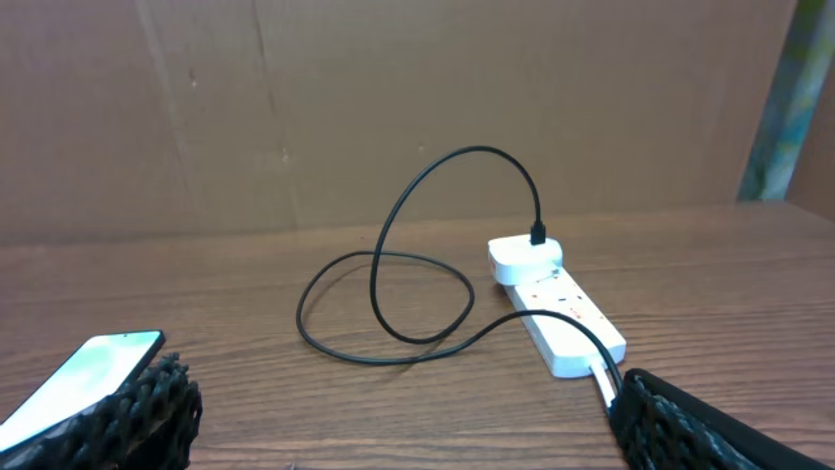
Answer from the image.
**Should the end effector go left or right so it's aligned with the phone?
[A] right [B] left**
[B] left

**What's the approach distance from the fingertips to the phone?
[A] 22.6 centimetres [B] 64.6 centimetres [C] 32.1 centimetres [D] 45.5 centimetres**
[A] 22.6 centimetres

